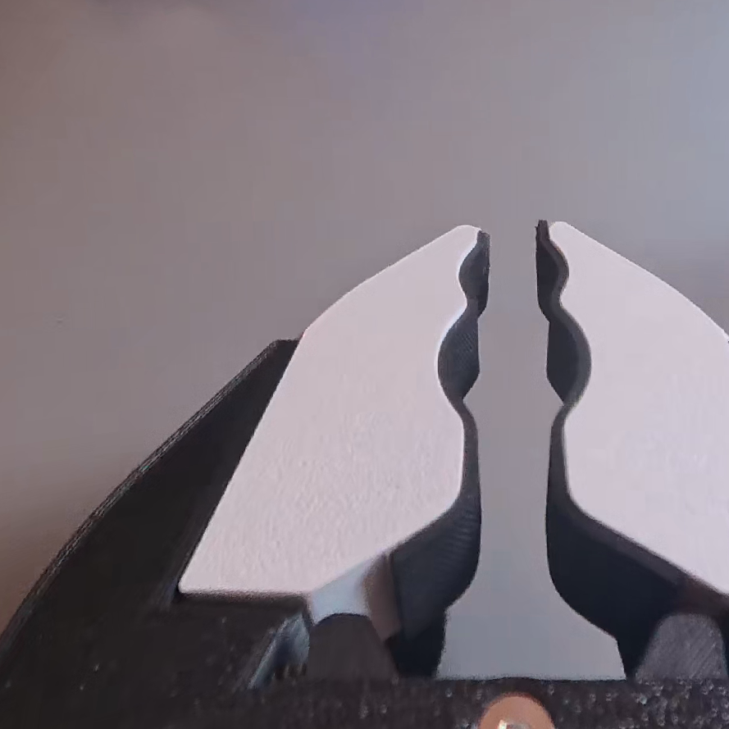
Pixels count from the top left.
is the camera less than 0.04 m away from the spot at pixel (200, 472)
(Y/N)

N.

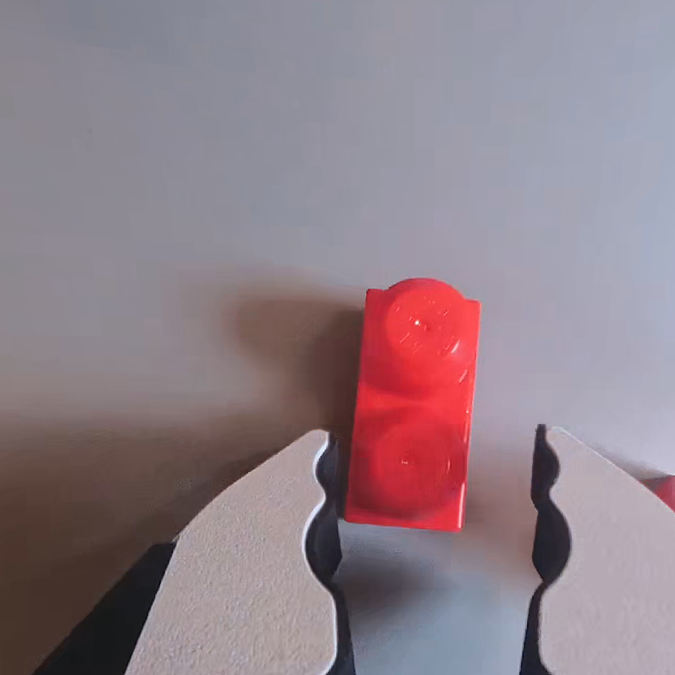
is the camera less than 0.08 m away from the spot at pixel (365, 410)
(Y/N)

N.

